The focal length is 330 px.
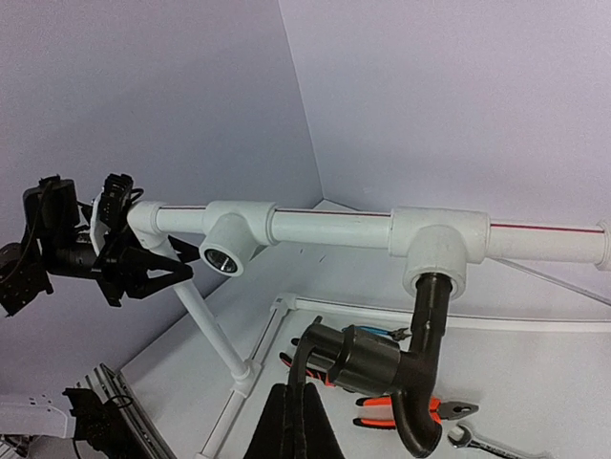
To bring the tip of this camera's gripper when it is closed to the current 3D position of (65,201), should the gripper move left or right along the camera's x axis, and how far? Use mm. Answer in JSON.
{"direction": "left", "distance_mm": 272}

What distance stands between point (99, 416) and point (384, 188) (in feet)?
2.499

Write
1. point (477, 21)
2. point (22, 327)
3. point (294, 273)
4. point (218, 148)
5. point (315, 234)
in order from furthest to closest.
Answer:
point (294, 273), point (218, 148), point (22, 327), point (477, 21), point (315, 234)

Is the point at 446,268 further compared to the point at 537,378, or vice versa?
the point at 537,378

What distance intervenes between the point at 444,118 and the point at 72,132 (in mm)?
670

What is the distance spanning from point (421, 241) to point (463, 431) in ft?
1.329

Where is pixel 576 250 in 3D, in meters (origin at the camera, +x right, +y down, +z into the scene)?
(0.171, 0.012, 0.152)

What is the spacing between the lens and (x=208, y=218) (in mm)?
259

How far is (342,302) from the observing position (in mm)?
653

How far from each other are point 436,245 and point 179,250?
11.07 inches

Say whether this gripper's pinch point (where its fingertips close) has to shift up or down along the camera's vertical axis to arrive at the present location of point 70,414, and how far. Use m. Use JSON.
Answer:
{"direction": "down", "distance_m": 0.221}

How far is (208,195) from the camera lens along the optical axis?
0.688m

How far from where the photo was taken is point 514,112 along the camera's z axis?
455 mm

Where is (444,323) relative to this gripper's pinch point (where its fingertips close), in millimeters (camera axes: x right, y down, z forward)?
(77, -3, 62)

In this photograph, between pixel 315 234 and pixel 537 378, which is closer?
pixel 315 234

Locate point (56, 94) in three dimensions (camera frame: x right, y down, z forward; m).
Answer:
(-0.392, -0.220, 0.401)

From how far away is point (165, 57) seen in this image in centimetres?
51.8

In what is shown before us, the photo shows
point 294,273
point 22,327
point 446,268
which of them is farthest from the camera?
point 294,273

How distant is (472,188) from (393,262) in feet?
0.769

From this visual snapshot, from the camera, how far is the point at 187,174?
0.636 meters

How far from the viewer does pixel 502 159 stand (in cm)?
51.9

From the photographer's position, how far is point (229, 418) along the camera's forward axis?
0.486 metres

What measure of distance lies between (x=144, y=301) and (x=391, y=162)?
630 mm

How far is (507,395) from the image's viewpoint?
1.350 ft

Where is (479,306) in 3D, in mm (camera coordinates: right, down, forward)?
(349, 147, 557)

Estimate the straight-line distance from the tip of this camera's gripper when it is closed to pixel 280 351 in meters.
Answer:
0.529

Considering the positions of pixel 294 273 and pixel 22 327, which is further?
pixel 294 273
